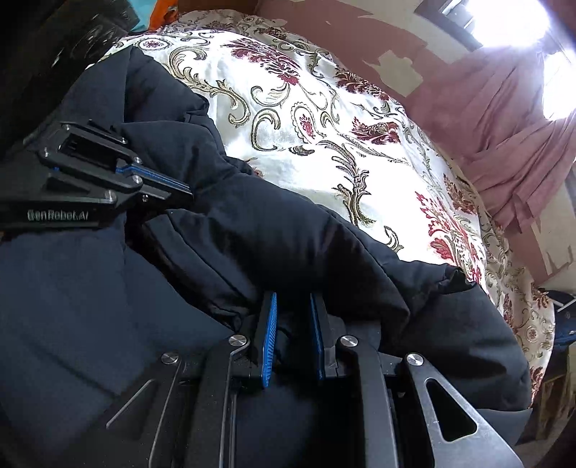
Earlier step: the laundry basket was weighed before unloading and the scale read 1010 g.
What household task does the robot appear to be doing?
Handling or folding laundry
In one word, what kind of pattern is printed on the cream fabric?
Paisley
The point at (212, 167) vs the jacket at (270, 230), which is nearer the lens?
jacket at (270, 230)
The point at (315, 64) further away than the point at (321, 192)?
Yes.
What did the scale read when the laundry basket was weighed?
1010 g
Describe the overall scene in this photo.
A dark, crumpled garment fills much of the view, with black gripper parts at the left and bottom edges. Behind it lies a cream fabric with a red and brown ornate print. A dusty pink cloth hangs near a bright light at the upper right.
